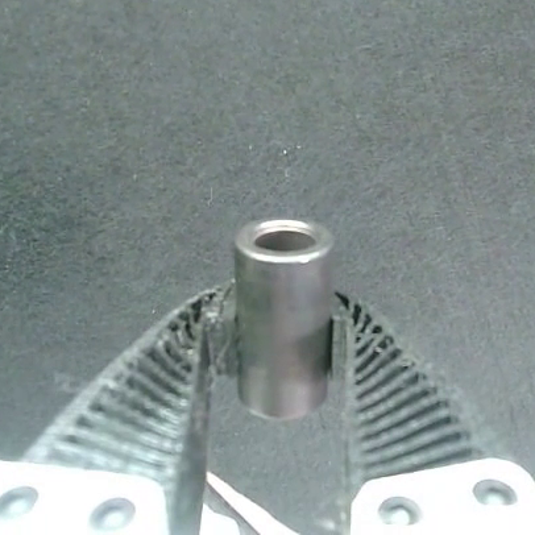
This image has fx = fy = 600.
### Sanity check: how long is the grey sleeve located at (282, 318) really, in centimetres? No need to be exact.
Approximately 4 centimetres

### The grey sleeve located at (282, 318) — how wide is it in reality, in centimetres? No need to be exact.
Approximately 2 centimetres

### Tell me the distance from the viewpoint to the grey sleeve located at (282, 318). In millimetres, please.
Approximately 116 millimetres

